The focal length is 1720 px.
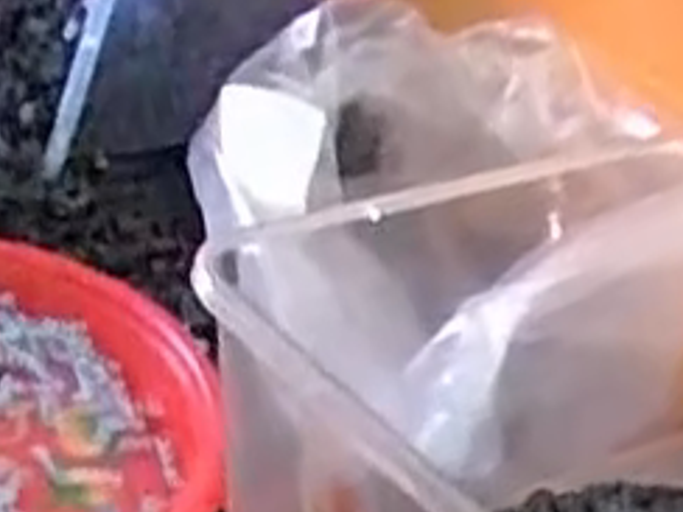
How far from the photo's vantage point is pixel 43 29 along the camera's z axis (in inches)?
31.42

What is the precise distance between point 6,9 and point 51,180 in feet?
0.385

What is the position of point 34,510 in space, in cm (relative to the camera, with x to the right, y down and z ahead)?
(-10.8, 9.0, 60.0)

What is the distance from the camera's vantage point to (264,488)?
65.9 cm

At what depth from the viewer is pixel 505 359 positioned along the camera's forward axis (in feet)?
2.048

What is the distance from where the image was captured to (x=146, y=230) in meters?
0.754

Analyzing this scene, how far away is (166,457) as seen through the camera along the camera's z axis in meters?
0.649

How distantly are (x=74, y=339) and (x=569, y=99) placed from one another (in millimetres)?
233

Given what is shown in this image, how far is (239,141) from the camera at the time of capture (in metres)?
0.734

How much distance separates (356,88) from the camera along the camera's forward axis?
0.779 metres

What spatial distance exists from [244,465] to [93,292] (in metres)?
0.094

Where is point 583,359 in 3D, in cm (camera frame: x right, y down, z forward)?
(8.9, 3.8, 63.6)

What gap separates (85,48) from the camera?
2.553 feet

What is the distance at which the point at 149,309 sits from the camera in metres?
0.688

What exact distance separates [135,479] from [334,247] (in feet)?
0.419

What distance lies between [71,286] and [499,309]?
0.189 metres

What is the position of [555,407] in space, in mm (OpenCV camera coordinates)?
(81, 57, 653)
